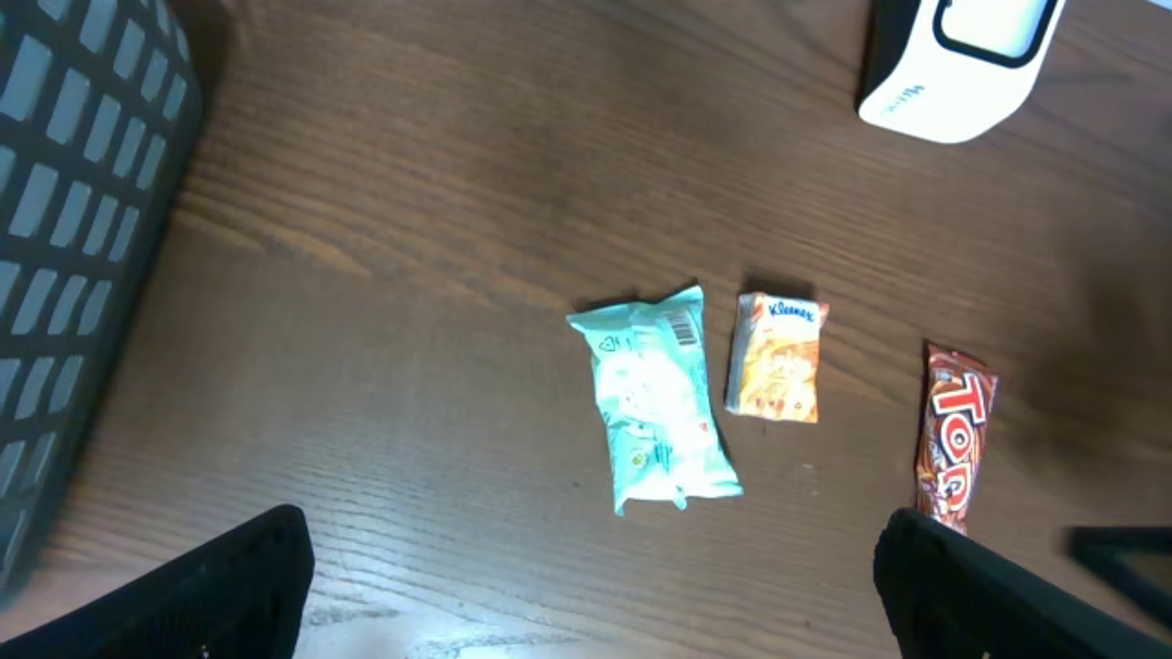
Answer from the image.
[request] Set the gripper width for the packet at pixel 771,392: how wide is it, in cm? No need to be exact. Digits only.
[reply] 5
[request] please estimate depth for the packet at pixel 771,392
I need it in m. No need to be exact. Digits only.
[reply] 0.35
